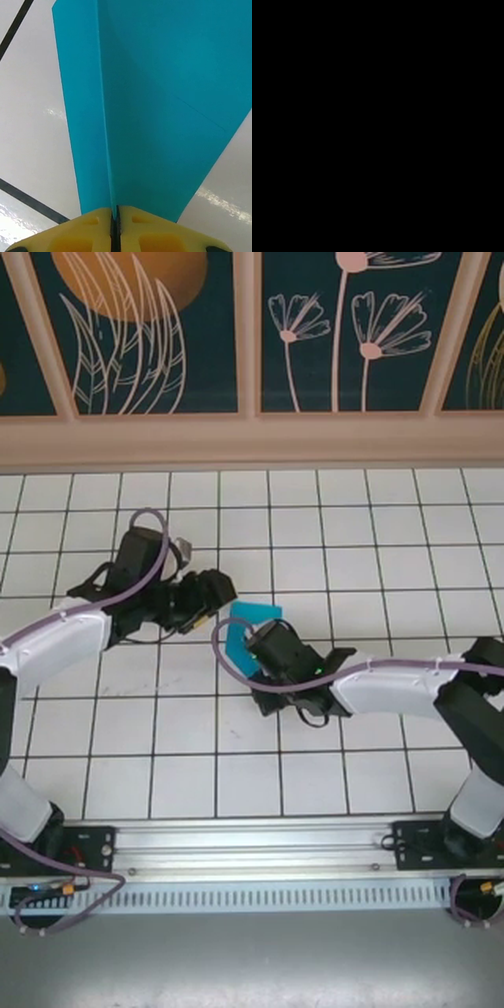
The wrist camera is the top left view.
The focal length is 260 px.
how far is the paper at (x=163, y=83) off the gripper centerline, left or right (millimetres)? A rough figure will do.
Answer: Right 20 millimetres
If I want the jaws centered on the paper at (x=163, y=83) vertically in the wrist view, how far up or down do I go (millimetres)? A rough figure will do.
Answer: Up 40 millimetres
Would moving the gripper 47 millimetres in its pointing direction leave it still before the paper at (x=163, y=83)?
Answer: No
